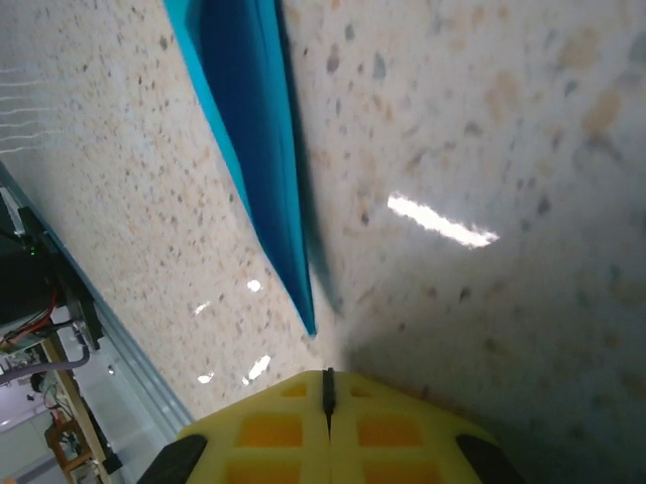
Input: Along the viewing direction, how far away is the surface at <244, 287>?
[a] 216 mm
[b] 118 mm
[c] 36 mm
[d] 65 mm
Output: [b] 118 mm
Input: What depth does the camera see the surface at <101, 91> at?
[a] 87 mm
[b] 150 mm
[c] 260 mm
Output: [b] 150 mm
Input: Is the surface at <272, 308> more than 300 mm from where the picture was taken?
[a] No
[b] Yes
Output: [a] No
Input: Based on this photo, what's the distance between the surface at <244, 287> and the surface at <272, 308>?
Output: 13 mm
